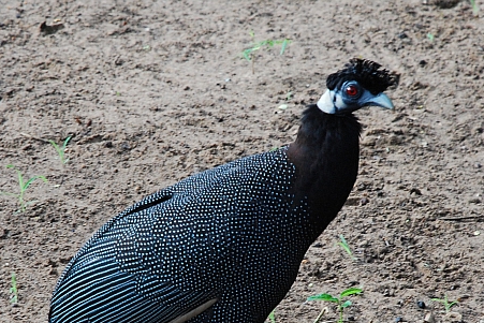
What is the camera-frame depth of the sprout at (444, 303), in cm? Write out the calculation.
Edges: (431, 297), (449, 311)
Real size parallel to the image plane: about 2.6 cm
Size in pixels = sqrt((449 - 431)^2 + (311 - 297)^2) = 23 px
Focal length: about 4270 px
Distance = focal length * real size / size in pixels = 4270 * 2.6 / 23 = 482.7 cm
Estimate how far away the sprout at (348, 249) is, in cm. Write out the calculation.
Edges: (339, 234), (355, 260)
Real size parallel to the image plane: about 3.7 cm
Size in pixels = sqrt((355 - 339)^2 + (260 - 234)^2) = 31 px
Distance = focal length * real size / size in pixels = 4270 * 3.7 / 31 = 509.6 cm
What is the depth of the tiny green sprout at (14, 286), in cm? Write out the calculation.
Edges: (13, 271), (14, 304)
Real size parallel to the image plane: about 3.9 cm
Size in pixels = sqrt((14 - 13)^2 + (304 - 271)^2) = 33 px
Distance = focal length * real size / size in pixels = 4270 * 3.9 / 33 = 504.6 cm
